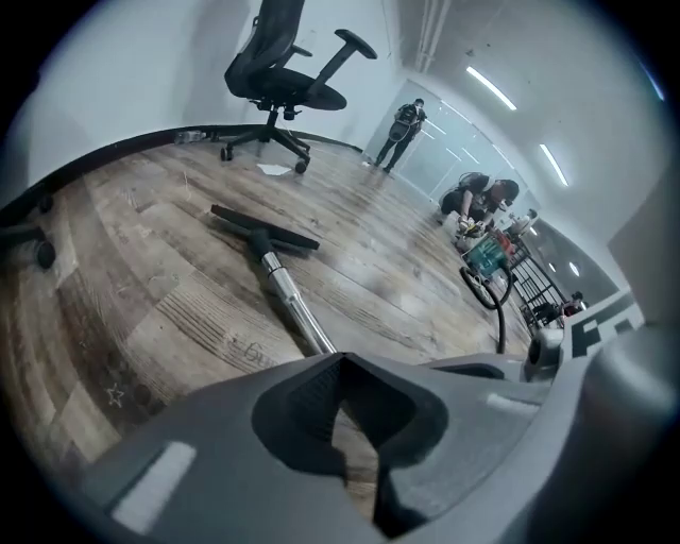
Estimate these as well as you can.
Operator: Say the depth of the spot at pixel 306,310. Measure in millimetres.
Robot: 261 mm.
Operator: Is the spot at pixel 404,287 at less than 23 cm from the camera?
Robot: No.
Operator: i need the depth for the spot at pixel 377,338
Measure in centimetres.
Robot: 34.7 cm.
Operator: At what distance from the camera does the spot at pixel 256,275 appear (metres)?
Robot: 0.308 m.
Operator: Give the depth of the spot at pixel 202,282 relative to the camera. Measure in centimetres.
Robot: 24.4 cm.
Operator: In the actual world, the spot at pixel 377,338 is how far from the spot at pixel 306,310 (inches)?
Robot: 7.3 in.
